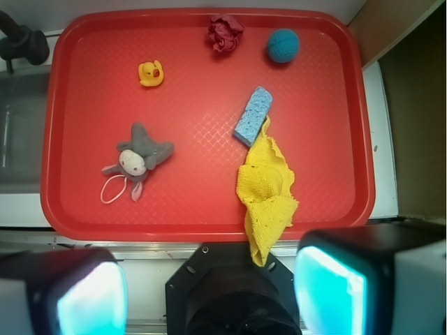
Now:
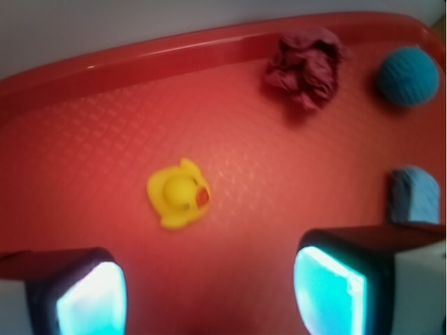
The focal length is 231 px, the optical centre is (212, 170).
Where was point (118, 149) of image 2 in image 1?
[132, 54]
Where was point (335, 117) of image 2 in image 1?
[238, 61]
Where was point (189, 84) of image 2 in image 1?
[171, 32]
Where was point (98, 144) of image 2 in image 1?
[124, 50]
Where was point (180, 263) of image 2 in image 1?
[145, 105]
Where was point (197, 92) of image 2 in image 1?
[173, 36]
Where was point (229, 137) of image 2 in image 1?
[182, 59]
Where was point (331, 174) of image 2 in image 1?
[226, 86]
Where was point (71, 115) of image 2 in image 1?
[116, 36]
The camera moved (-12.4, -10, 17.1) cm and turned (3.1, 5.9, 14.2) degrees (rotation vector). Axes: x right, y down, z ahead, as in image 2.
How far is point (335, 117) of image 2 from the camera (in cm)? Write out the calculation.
In image 1: (238, 61)
Lens distortion: small
Without the rotation = (238, 61) rotated by (-3.1, -5.9, -14.2) degrees = (189, 76)
Parallax in x = 189 - 335 = -146 px
Pixels from centre = 189 - 212 = -23 px
Depth = (focal length · move right - pixels from centre · move ahead) / parallax = (231 · (-12.4) - (-23) · 17.1) / (-146) = (-2864.4 - (-393.3)) / (-146) = -2471.1 / (-146) = 16.9 cm
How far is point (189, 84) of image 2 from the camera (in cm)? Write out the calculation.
In image 1: (171, 32)
Lens distortion: too large to triangulate
Estimated depth ≈ 15.8 cm
